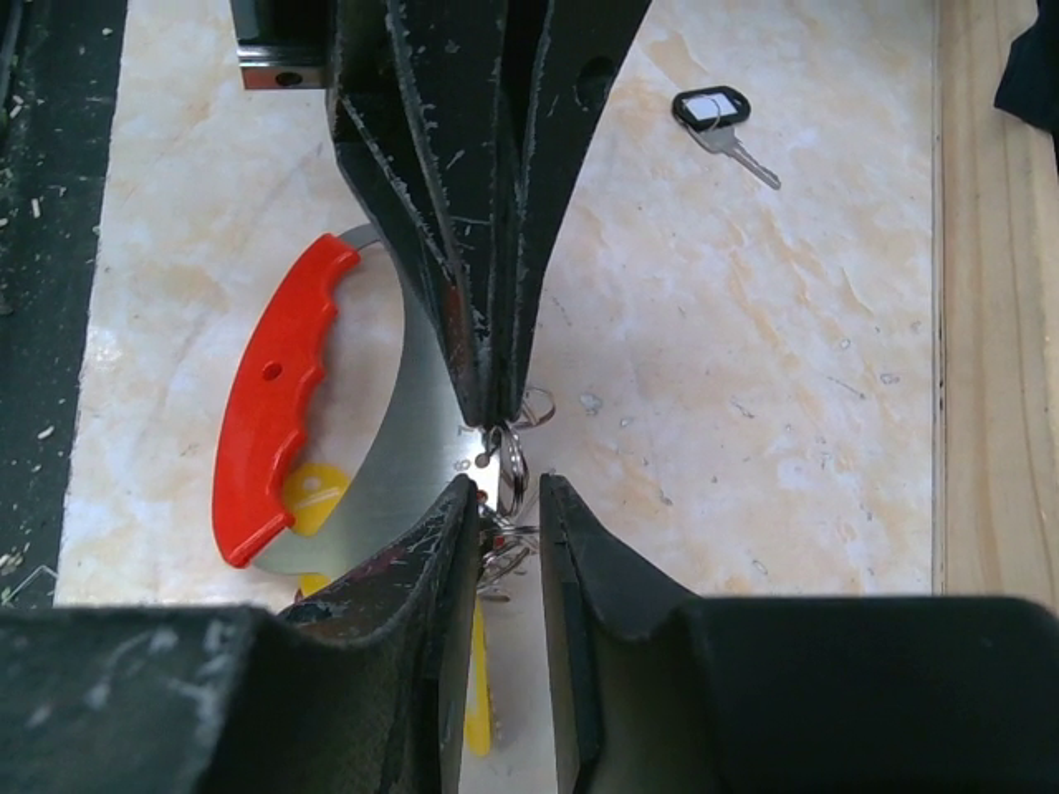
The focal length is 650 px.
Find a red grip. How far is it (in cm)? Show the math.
Position in the image: (282, 368)
Edge pixels: (231, 387), (307, 406)
Apparent size = √((307 - 231)² + (406 - 387)²) = 78 px
True size ≈ 2.4 cm
Depth = focal length · true size / apparent size = 650 · 2.4 / 78 = 20.0 cm
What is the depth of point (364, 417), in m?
0.212
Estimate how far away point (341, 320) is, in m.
0.223
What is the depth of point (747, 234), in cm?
29.4
